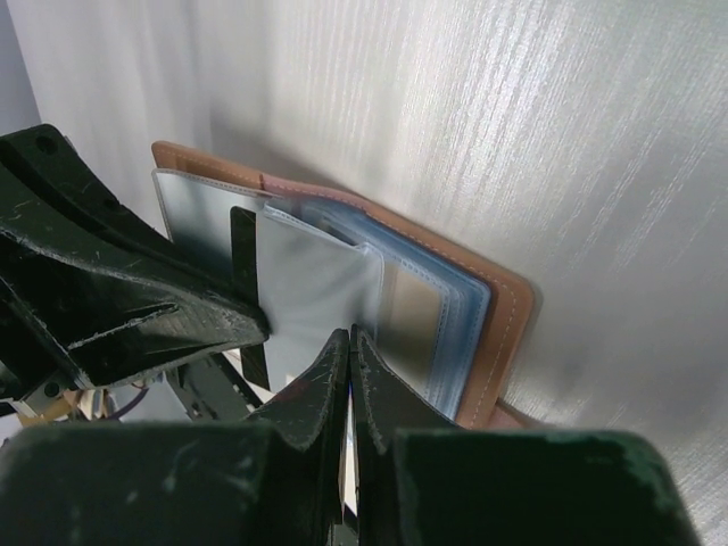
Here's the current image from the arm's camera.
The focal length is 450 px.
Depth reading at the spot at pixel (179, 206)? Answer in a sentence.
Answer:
The spot at pixel (179, 206) sits about 17.4 centimetres away.
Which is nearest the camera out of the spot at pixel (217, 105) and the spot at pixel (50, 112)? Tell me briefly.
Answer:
The spot at pixel (217, 105), it seems.
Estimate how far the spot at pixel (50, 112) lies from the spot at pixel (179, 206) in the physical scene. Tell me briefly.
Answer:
About 40.0 centimetres.
